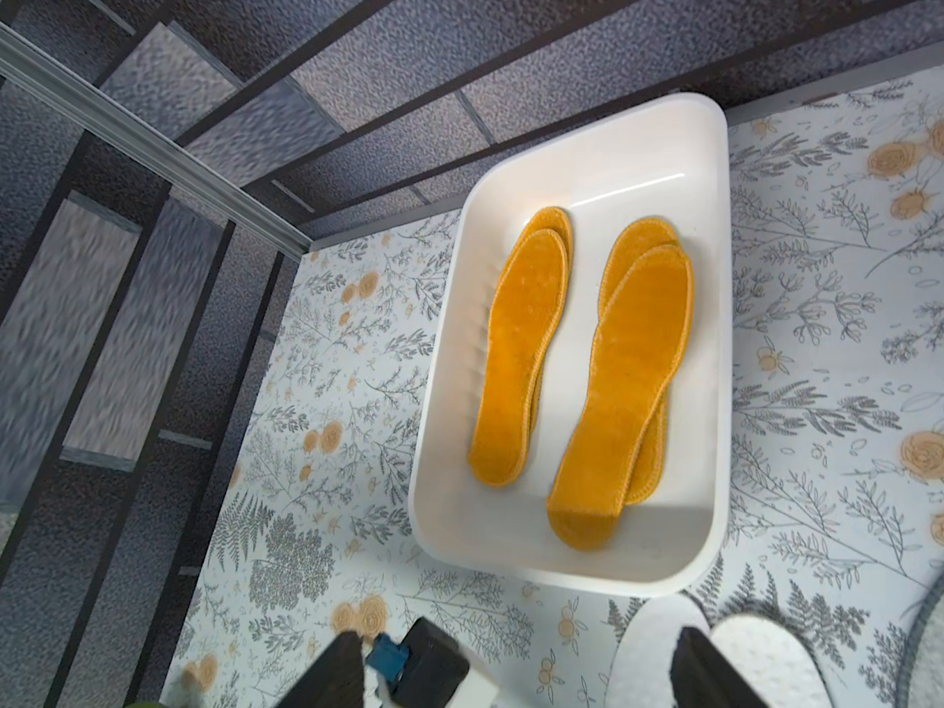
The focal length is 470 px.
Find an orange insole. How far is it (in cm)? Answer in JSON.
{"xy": [639, 343], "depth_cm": 36.6}
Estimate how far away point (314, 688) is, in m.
0.078
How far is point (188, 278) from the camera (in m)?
0.689
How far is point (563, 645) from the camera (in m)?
0.351
